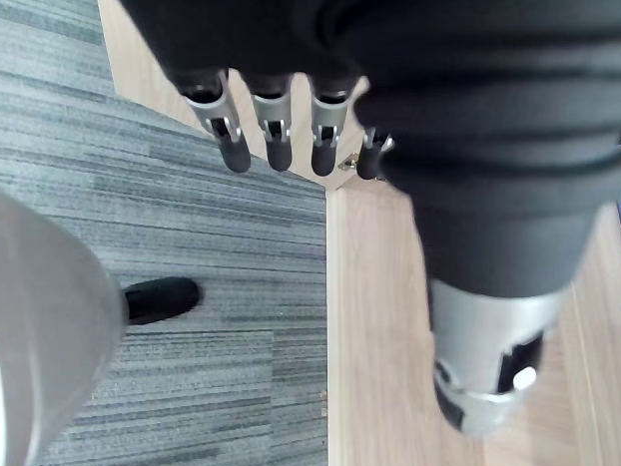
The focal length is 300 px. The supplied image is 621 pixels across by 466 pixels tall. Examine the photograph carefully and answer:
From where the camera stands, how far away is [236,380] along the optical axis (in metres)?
0.530

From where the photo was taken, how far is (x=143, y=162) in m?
0.550

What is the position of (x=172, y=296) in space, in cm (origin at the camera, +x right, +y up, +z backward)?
(-22.6, -10.4, -49.9)

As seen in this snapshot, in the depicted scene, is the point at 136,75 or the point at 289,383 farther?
the point at 289,383

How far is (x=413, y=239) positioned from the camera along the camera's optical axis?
0.632m

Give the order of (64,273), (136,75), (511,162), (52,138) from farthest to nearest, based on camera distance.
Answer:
(52,138) → (136,75) → (64,273) → (511,162)

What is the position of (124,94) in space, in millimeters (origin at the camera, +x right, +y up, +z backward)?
(-292, 218, -490)

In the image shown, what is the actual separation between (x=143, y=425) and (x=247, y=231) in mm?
354

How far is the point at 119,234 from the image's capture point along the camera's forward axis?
510 millimetres

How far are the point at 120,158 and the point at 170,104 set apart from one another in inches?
5.61

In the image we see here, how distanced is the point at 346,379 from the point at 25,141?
0.653m

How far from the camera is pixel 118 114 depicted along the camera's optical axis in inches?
21.70

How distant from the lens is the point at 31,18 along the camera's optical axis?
53.2cm

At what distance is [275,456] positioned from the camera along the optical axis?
528 mm

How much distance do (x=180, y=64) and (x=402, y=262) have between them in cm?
58.5

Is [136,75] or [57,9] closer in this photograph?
[136,75]

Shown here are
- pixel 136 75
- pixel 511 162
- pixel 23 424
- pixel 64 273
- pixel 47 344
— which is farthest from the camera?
pixel 136 75

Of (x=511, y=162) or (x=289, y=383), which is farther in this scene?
(x=289, y=383)

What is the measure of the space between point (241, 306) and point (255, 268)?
0.246 feet

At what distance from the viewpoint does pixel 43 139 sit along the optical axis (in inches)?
19.68

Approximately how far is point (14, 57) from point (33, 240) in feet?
1.737

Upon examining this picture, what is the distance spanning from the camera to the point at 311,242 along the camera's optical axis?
2.127ft

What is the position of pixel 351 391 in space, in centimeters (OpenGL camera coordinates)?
(7.2, -27.5, -51.4)
